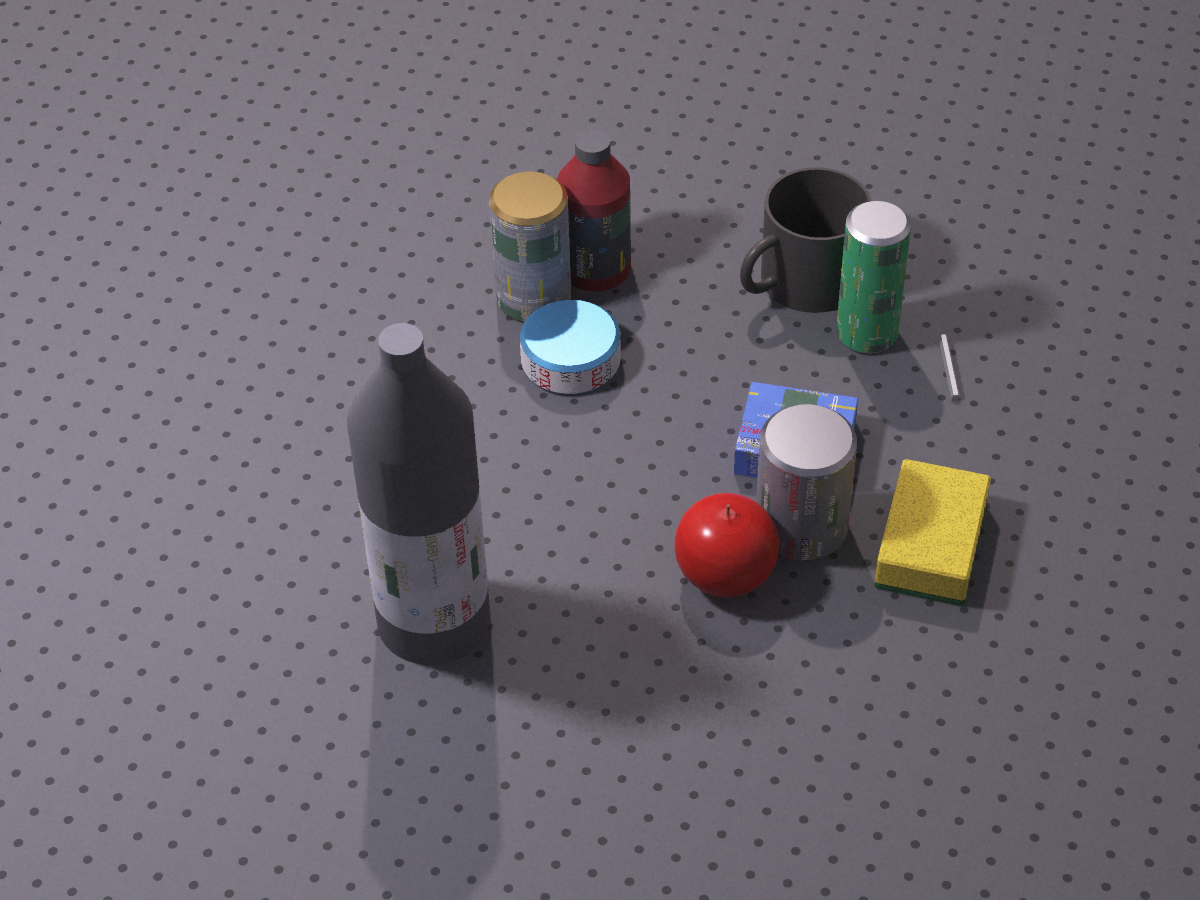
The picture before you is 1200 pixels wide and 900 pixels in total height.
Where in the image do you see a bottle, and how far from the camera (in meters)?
(420,504), 1.574 meters

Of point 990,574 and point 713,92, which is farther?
point 713,92

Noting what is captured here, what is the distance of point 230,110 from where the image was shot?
2.149 metres

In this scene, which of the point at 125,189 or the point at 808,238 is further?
the point at 125,189

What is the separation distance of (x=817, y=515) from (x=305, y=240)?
0.577 m

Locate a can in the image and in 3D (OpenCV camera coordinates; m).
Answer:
(807, 479), at (0.156, 0.022, 1.697)

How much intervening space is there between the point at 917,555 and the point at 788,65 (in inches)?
25.17

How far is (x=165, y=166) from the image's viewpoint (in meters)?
2.098

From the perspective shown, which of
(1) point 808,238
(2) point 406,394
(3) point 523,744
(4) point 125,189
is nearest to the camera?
(2) point 406,394

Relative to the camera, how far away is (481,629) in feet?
5.645

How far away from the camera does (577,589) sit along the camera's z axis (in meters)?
1.762

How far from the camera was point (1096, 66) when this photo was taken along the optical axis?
2171 mm

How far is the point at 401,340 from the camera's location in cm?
151.1

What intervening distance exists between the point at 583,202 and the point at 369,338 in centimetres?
22.1

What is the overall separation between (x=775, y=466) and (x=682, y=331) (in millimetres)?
275

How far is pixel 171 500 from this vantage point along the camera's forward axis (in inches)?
72.00

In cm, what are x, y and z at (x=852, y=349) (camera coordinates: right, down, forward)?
(21.5, -8.6, 192.2)

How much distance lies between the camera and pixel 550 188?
1.888 metres

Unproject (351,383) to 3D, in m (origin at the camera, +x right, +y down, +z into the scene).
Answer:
(-0.211, -0.056, 1.911)
